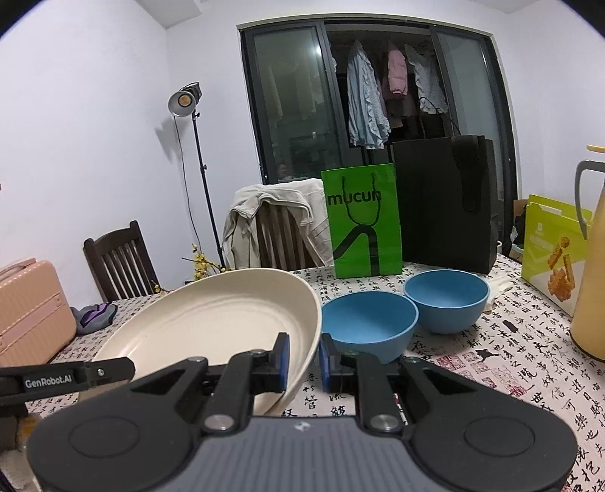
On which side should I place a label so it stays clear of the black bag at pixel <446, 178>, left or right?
Left.

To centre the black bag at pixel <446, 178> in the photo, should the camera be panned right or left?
Right.

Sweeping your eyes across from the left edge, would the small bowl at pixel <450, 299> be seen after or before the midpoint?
After.

